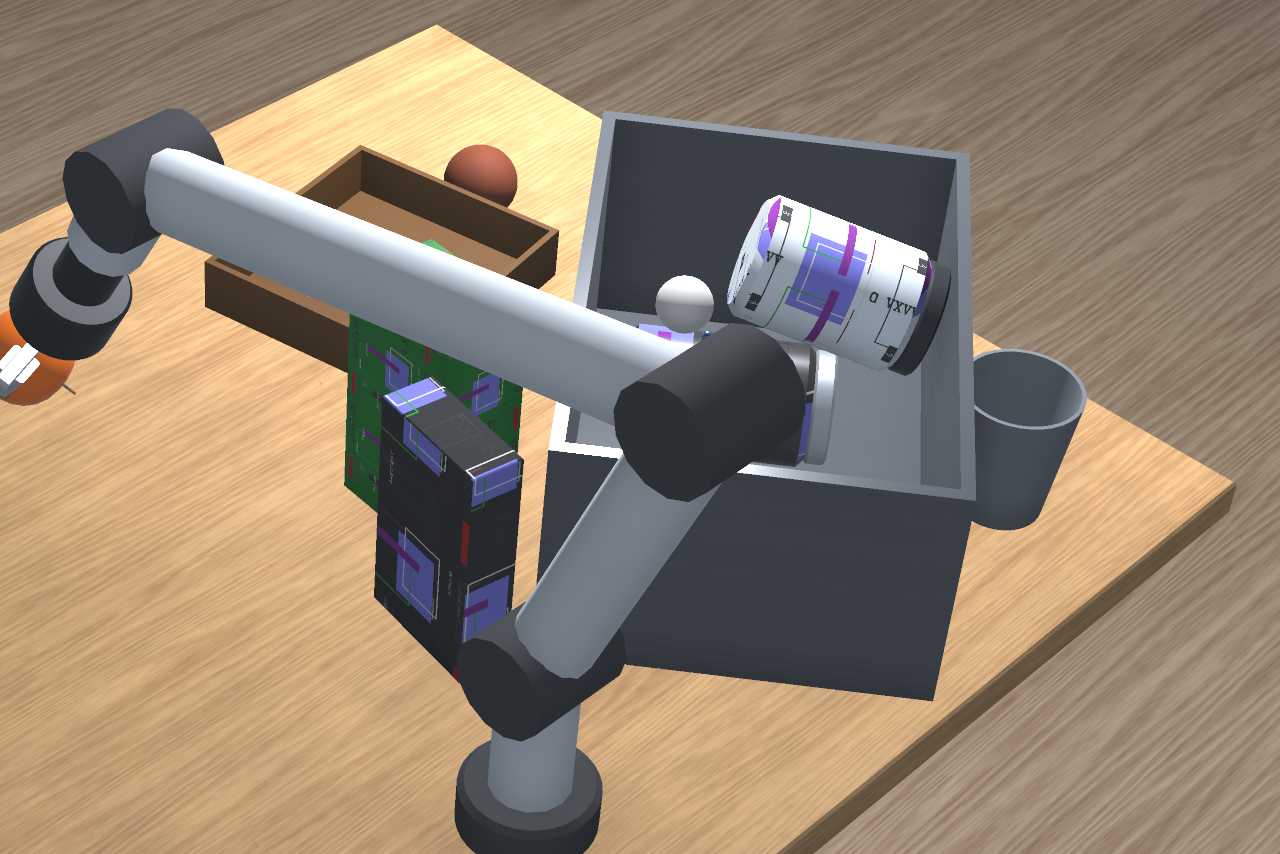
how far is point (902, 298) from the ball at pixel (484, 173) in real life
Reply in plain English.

That's roughly 0.39 m.

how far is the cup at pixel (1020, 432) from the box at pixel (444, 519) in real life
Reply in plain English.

That's roughly 0.41 m.

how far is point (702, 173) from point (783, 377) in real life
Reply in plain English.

That's roughly 0.63 m.

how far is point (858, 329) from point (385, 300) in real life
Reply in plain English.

That's roughly 0.47 m.

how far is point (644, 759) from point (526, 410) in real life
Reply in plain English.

That's roughly 0.34 m.

